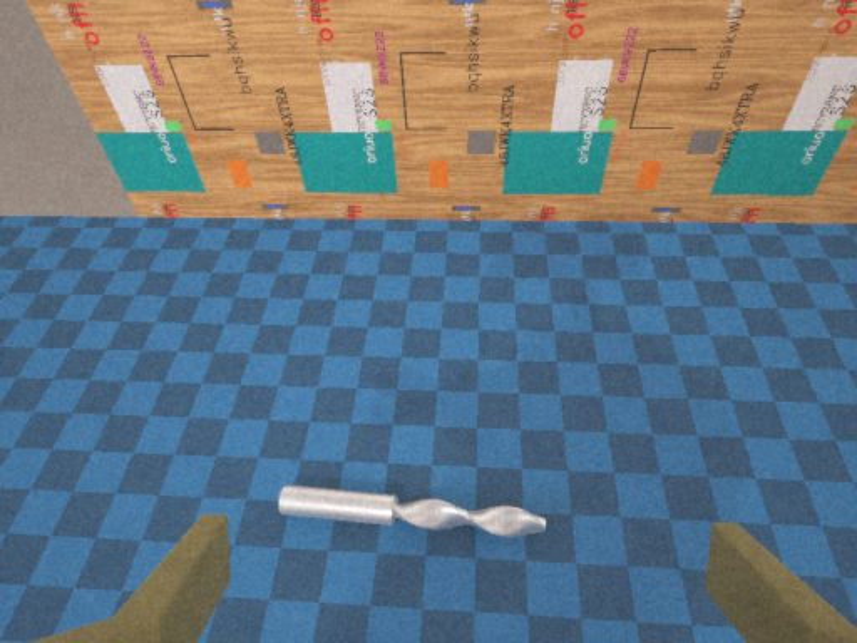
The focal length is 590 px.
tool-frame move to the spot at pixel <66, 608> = left by 0.140 m / down by 0.077 m / forward by 0.091 m
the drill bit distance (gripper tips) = 0.115 m
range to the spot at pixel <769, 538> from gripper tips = 0.165 m
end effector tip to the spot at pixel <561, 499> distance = 0.132 m
